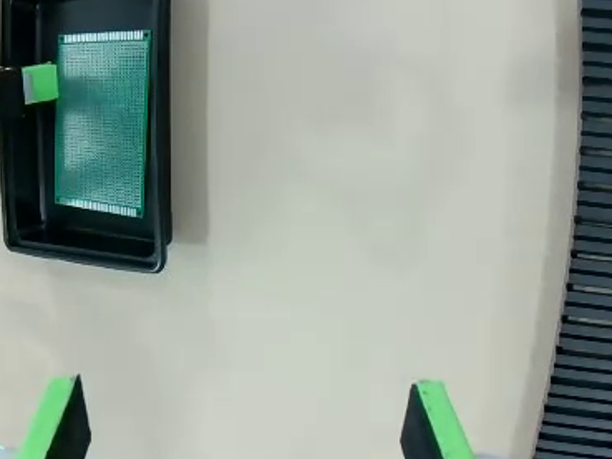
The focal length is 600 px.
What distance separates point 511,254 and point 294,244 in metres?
0.120

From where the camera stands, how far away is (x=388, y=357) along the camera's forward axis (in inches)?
12.86

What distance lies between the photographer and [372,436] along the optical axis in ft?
1.110

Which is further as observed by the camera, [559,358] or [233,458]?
[233,458]

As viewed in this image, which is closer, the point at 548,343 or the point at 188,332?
the point at 548,343

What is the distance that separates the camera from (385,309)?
1.059 feet

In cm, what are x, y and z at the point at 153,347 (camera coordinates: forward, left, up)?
(38.6, 10.2, -8.0)

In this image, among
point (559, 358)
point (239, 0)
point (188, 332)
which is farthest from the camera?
point (188, 332)

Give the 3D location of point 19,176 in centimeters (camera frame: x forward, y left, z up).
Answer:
(37.9, 19.9, 3.7)

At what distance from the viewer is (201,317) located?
368 millimetres

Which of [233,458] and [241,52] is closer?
[241,52]

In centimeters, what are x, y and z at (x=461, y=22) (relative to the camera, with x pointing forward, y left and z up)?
(28.2, -8.1, 10.4)

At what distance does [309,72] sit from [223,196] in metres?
0.089

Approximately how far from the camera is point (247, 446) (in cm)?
37.1

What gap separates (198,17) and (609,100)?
0.231m

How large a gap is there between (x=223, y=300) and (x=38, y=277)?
0.161 m

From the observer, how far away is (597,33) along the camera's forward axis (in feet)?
0.795

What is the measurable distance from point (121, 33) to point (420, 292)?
0.241 meters

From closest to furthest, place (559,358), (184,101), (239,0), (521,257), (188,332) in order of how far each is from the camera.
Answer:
(559,358) → (521,257) → (239,0) → (184,101) → (188,332)

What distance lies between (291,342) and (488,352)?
0.377 feet

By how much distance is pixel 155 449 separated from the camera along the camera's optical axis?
402mm

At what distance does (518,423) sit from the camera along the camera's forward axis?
30.5cm

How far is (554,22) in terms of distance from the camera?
26.5 cm
